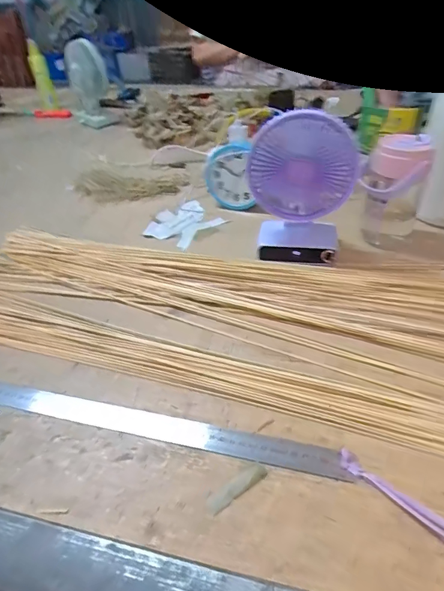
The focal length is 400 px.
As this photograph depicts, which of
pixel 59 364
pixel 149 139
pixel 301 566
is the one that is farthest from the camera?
pixel 149 139

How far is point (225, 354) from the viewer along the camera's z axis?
492mm

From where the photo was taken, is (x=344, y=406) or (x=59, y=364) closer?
(x=344, y=406)

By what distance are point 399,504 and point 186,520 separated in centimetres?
18.7

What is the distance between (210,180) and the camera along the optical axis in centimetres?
78.4

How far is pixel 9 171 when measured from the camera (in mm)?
1035

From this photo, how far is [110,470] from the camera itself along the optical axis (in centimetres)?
38.8

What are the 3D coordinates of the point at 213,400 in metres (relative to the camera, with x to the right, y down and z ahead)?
(-0.010, 0.117, 0.443)

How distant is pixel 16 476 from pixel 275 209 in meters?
0.467

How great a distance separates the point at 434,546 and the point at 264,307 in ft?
1.045

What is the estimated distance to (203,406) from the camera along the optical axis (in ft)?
1.433

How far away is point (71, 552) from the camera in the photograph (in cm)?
33.2

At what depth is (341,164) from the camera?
550 millimetres

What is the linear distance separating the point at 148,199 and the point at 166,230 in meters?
0.132

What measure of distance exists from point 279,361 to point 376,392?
0.114 meters

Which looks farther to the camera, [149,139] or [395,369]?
[149,139]

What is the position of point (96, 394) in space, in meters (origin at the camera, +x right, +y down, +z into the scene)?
(-0.147, 0.117, 0.466)

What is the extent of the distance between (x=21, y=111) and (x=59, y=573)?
5.444ft

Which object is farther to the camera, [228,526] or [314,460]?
[314,460]

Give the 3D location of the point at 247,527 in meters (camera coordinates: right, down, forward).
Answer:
(0.022, 0.199, 0.340)

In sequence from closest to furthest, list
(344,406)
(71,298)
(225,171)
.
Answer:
1. (344,406)
2. (71,298)
3. (225,171)

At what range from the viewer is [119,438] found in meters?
0.417

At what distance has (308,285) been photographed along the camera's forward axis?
58.0 cm
